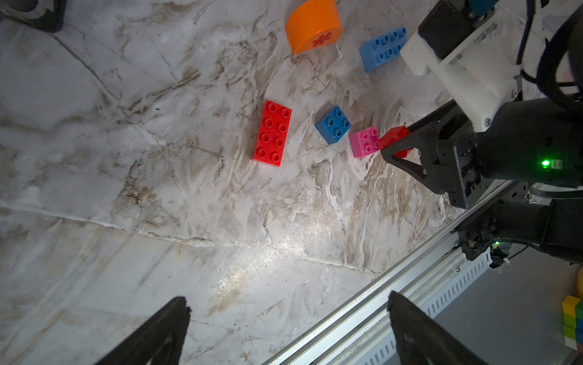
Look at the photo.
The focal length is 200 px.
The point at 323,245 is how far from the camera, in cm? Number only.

28.2

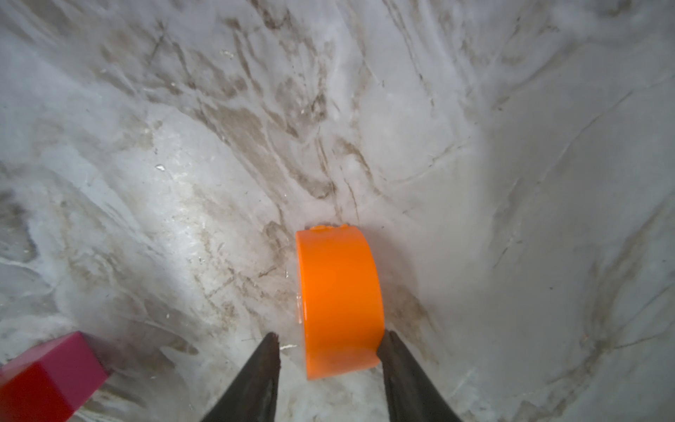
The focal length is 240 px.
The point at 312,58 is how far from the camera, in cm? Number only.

10.7

